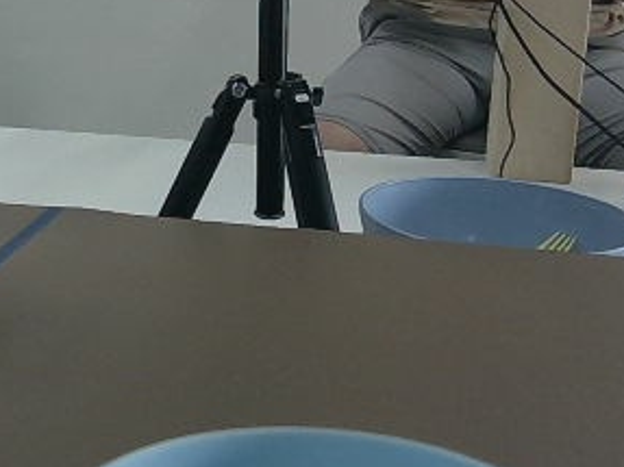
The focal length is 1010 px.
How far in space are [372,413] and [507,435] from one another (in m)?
0.053

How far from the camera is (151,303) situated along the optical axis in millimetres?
520

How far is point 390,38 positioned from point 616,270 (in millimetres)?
1058

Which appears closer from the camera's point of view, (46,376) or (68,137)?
(46,376)

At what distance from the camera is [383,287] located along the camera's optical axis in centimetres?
56.2

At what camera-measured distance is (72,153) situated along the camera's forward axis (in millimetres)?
1231

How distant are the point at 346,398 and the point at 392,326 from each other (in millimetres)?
84

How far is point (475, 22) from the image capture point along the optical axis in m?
1.580

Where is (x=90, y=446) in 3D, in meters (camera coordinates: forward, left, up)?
(0.381, 0.084, -0.080)

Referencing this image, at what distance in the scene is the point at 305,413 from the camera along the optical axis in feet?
1.372

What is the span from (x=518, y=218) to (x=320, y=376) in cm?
40.6

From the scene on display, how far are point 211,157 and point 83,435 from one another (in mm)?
342

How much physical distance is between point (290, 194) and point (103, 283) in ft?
0.714

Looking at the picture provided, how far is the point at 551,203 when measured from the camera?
812 mm

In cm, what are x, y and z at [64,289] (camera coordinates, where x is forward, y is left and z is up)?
(52.8, 13.1, -3.0)

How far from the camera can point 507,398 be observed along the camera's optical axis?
44.4 cm

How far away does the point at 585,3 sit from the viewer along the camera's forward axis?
117.3 centimetres

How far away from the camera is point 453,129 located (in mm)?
1527

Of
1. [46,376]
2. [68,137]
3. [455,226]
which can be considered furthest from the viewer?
[68,137]

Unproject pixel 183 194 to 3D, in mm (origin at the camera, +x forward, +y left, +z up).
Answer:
(710, 91, 28)

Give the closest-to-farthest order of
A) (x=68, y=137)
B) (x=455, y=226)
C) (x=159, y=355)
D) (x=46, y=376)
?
(x=46, y=376) → (x=159, y=355) → (x=455, y=226) → (x=68, y=137)

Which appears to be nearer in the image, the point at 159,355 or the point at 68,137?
the point at 159,355
